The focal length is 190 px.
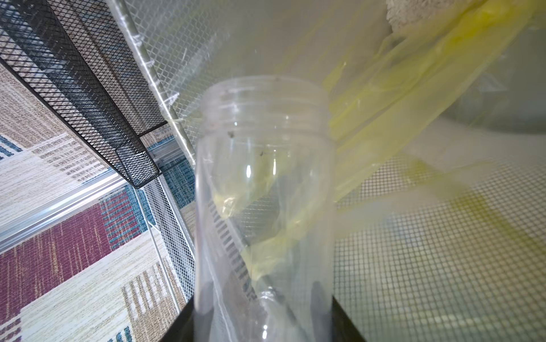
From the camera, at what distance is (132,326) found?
1.109 feet

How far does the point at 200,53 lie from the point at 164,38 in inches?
0.74

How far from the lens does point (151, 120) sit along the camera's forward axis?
446 millimetres

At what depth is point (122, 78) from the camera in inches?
14.08

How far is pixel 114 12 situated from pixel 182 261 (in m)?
0.380

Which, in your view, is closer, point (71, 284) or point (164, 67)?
point (164, 67)

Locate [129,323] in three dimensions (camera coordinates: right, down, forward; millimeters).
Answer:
(-240, 262, 341)

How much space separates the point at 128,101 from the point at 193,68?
1.180 ft

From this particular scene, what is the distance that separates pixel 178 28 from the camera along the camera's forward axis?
0.102m

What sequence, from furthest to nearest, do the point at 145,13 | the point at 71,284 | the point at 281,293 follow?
1. the point at 71,284
2. the point at 145,13
3. the point at 281,293

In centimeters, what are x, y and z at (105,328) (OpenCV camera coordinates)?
(-27.9, 26.8, 33.6)

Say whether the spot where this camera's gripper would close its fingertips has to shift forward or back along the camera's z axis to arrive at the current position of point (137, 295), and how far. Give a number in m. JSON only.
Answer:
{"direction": "forward", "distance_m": 0.265}

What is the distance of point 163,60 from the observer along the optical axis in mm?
106

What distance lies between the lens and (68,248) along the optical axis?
0.393 meters

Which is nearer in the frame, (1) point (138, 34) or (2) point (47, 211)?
(1) point (138, 34)

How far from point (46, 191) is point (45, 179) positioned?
0.030 m

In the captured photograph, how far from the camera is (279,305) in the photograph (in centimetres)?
5.9

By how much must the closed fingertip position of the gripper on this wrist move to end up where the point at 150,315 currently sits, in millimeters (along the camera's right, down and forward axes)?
(-206, 203, 251)

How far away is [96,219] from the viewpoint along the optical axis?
0.422 meters

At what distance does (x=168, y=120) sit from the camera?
122 millimetres

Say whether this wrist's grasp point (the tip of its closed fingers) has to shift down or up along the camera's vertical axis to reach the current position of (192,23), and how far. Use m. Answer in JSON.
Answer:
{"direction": "up", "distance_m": 0.122}

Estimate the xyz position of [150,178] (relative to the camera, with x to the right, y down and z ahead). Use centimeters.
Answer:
(-24.2, 2.6, 41.0)

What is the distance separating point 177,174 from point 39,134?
9.39 inches

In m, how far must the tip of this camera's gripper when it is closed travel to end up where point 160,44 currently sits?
0.124

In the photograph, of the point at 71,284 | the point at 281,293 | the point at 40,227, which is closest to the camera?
the point at 281,293

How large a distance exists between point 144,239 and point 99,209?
0.131 metres

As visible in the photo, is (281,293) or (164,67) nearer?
(281,293)
